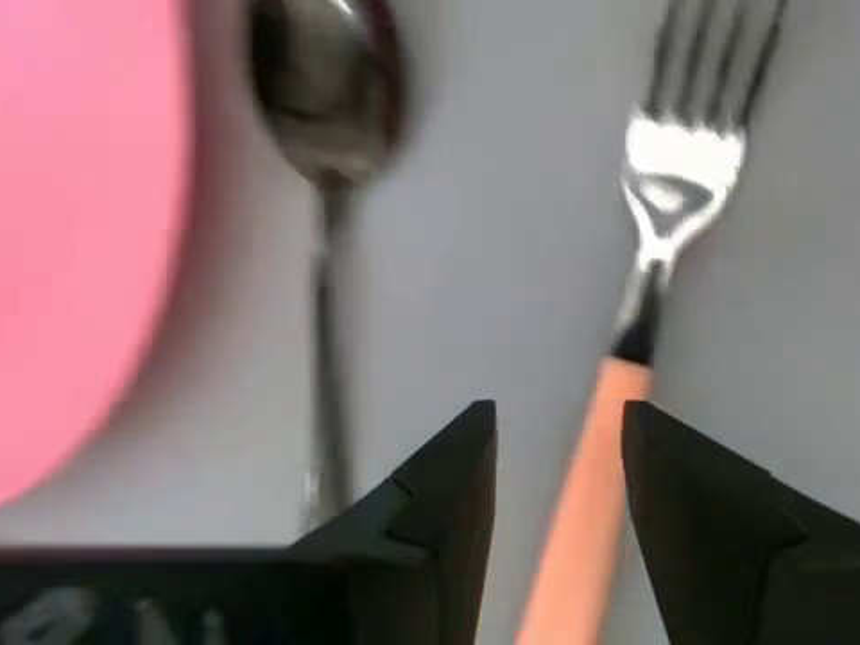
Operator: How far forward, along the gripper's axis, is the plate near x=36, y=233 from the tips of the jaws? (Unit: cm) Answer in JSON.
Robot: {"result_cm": 6.3}
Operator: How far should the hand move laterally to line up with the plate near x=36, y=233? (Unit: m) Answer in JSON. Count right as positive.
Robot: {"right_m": -0.142}
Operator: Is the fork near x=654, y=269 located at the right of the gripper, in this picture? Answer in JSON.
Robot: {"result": true}
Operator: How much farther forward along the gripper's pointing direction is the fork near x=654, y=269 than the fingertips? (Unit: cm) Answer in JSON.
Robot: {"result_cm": 2.8}
